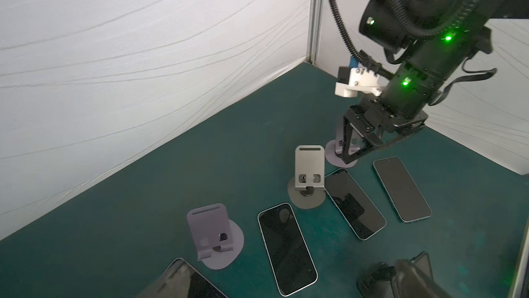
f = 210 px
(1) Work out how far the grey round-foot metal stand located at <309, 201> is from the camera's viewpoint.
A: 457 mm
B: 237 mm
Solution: A
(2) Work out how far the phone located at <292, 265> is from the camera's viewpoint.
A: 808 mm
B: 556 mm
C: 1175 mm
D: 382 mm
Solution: D
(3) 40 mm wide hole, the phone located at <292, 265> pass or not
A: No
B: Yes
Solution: A
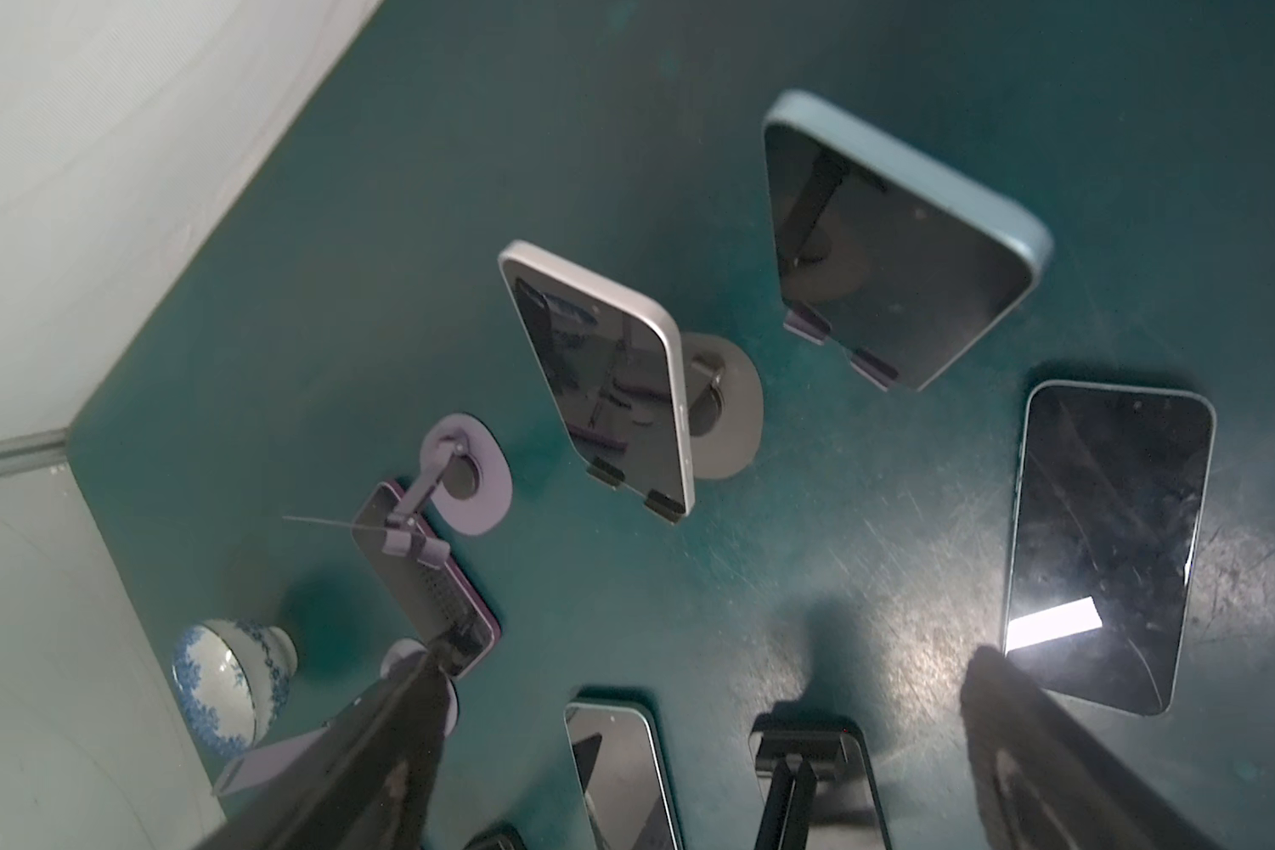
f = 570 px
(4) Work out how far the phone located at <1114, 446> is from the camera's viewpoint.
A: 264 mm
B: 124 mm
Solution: A
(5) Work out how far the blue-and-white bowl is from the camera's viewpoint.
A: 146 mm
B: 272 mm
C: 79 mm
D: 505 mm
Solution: D
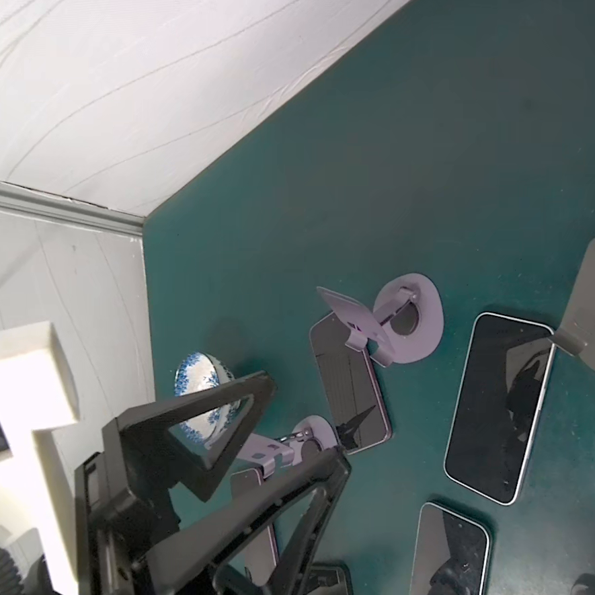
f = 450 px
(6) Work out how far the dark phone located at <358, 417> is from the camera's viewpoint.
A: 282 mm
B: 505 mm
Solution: B
